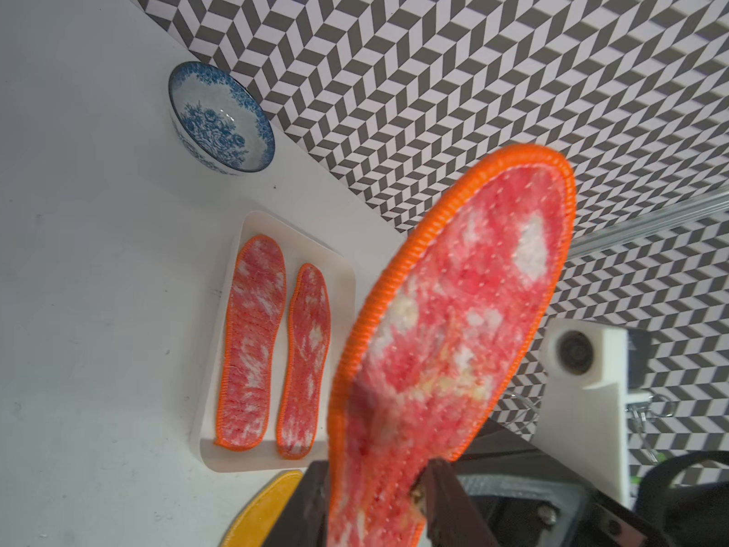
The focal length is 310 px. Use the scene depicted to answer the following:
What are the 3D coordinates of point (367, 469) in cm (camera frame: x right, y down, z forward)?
(0.1, 5.6, 9.0)

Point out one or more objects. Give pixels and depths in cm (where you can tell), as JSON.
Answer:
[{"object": "mottled red-and-white insole", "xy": [459, 332]}, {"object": "storage box", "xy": [232, 462], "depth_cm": 30.8}, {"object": "blue-and-white bowl", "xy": [222, 118], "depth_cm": 41.1}]

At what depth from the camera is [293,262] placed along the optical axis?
1.511ft

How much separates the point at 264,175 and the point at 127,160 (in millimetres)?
178

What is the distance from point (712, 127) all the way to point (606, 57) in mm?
251

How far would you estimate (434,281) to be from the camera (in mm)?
90

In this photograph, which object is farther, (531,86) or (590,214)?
(590,214)

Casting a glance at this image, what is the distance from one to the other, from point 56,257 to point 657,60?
73.7 centimetres

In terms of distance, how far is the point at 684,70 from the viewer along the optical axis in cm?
44.5

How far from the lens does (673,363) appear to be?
23.61 inches

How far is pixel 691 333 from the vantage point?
1.950 ft

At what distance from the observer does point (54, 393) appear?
9.46 inches

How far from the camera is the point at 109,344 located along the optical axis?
27.5 cm

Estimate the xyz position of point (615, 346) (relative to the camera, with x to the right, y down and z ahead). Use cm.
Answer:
(12.5, 3.4, 15.4)

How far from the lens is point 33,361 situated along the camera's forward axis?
23.8cm

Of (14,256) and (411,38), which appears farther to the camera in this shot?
(411,38)

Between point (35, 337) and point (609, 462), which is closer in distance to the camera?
point (609, 462)

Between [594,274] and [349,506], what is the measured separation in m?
0.848
